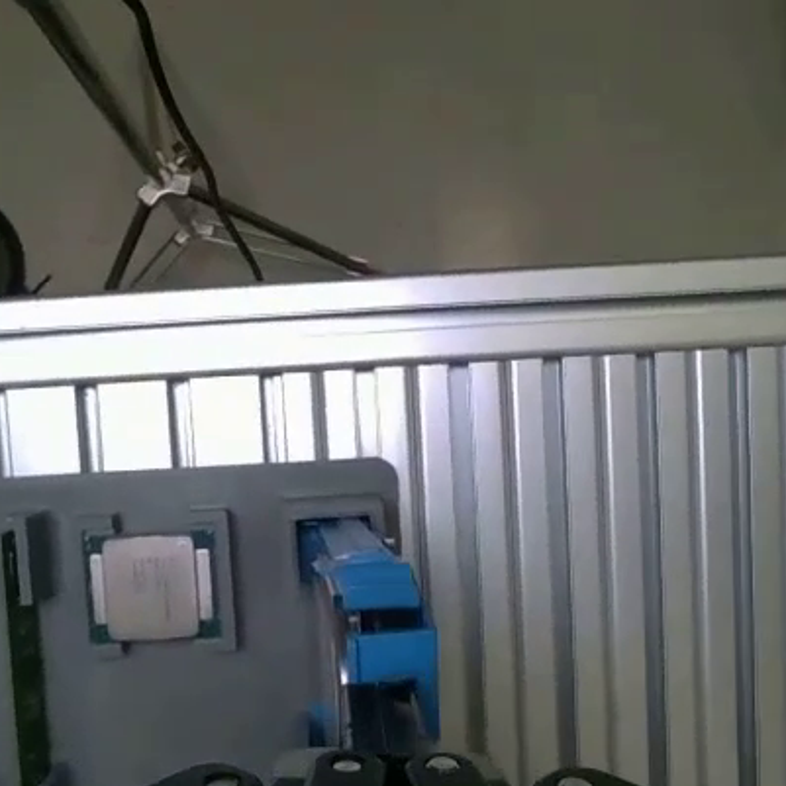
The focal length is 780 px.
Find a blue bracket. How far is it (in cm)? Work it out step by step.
Position in the image: (391, 647)
Edges: (347, 639), (422, 606)
Apparent size = √((422 - 347)² + (639 - 606)²) = 82 px
Real size ≈ 1.9 cm
Distance from the camera = focal length · real size / apparent size = 780 · 1.9 / 82 = 18.1 cm
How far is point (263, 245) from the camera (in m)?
1.115
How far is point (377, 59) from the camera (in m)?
1.156
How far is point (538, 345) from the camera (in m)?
0.336
